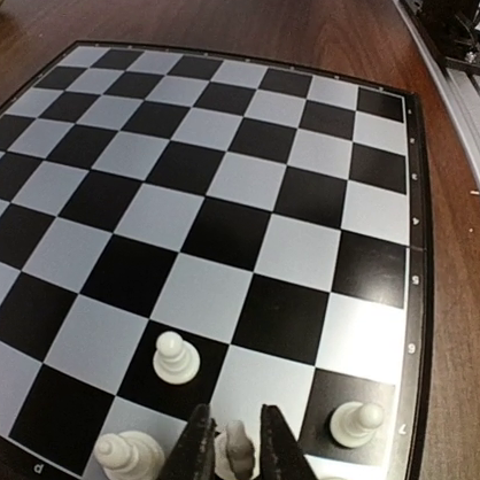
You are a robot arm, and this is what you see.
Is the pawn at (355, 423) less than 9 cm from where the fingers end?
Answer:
Yes
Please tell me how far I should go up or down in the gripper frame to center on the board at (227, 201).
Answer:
2.3 cm up
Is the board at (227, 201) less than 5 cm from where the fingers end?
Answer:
No
